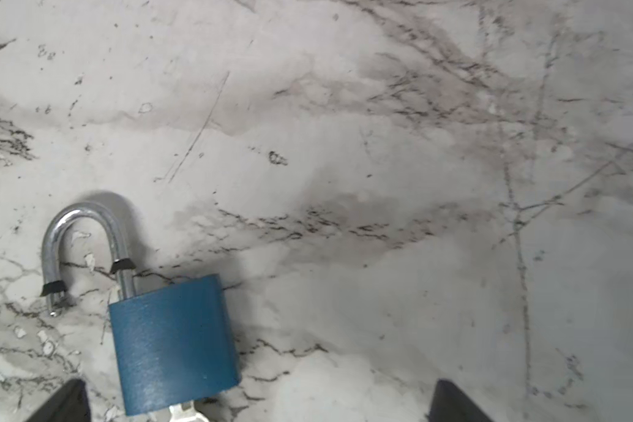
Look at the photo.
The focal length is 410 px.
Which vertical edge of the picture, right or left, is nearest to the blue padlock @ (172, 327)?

left

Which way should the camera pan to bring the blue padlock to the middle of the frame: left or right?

left

